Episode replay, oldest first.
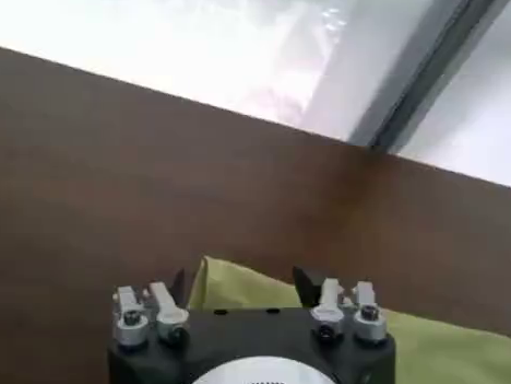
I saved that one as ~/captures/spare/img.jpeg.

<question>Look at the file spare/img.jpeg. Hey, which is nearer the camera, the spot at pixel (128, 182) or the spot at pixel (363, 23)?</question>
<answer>The spot at pixel (128, 182).</answer>
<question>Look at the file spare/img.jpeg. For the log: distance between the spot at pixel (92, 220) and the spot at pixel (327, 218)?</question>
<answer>19.1 centimeters.</answer>
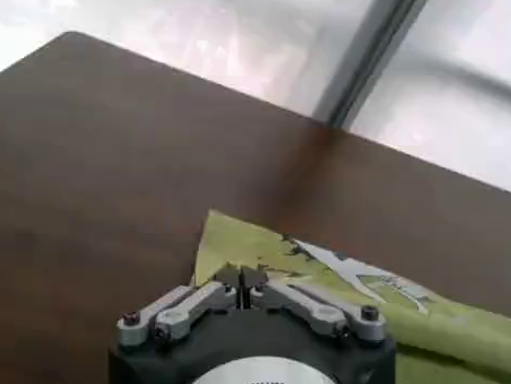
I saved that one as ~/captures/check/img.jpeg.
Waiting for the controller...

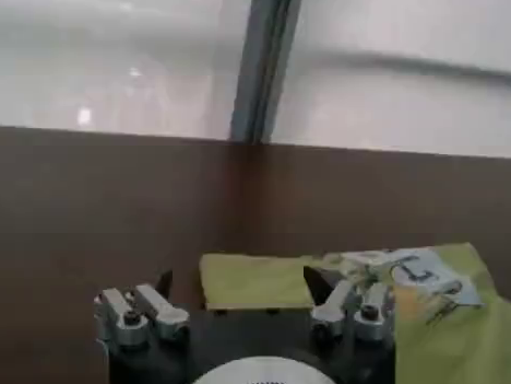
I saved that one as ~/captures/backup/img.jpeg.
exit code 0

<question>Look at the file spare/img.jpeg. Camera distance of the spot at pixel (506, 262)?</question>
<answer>34.6 centimeters.</answer>
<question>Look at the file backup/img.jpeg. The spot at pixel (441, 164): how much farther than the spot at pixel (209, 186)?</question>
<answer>19.9 centimeters.</answer>
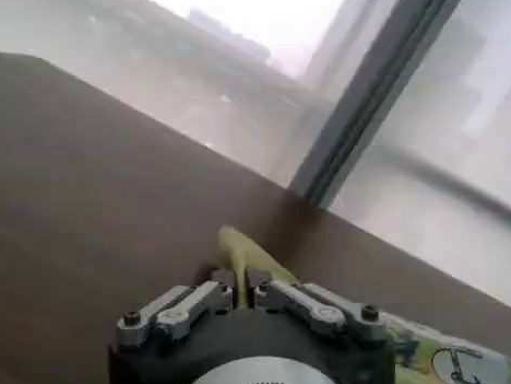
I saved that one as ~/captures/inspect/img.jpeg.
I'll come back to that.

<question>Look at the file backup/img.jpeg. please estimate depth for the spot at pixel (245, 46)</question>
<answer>73.1 centimeters.</answer>
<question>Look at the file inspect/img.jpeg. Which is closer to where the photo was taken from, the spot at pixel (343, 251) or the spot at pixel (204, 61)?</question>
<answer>The spot at pixel (343, 251).</answer>
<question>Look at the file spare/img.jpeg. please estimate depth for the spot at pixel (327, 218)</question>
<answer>31.7 centimeters.</answer>
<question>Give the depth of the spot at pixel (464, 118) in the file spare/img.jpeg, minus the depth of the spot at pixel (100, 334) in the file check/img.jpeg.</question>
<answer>39.9 centimeters.</answer>
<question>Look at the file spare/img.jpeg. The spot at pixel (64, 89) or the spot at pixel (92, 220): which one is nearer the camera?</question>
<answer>The spot at pixel (92, 220).</answer>
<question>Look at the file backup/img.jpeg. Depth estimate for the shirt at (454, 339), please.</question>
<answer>29.8 centimeters.</answer>
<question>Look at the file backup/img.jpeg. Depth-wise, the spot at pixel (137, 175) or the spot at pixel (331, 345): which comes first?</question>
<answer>The spot at pixel (331, 345).</answer>
